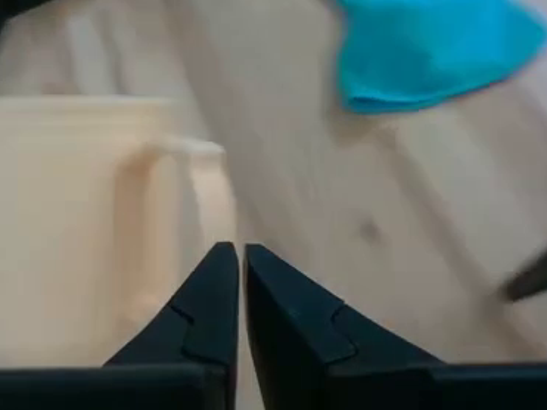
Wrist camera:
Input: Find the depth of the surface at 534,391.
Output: Around 0.040 metres
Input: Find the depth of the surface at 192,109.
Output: Around 0.403 metres
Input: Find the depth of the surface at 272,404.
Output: Around 0.087 metres
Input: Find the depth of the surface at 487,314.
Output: Around 0.314 metres
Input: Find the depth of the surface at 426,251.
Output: Around 0.333 metres
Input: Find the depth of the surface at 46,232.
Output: Around 0.136 metres
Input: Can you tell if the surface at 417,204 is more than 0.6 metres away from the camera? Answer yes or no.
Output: No
